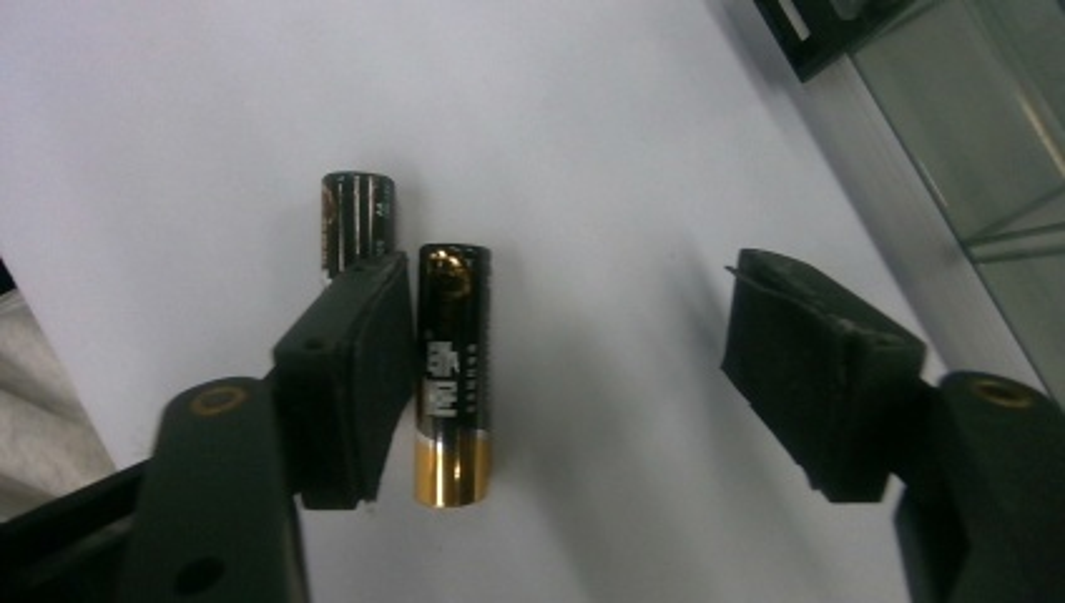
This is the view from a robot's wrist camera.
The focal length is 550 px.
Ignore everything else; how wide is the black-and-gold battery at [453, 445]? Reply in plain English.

I'd estimate 12 millimeters.

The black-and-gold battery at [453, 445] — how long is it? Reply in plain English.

It's about 49 millimeters long.

